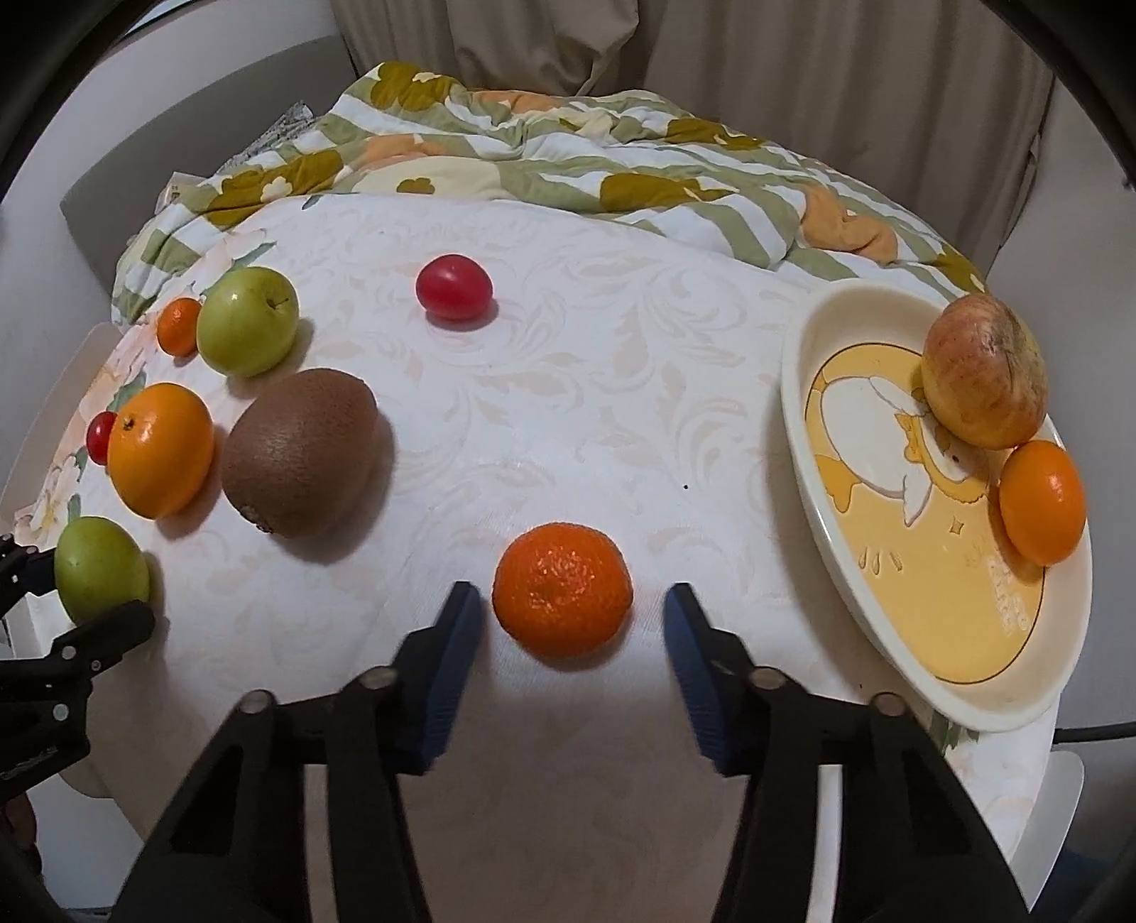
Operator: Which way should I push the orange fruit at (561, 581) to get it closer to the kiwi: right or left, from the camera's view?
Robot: left
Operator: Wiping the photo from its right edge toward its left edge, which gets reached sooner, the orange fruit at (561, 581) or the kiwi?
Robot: the orange fruit
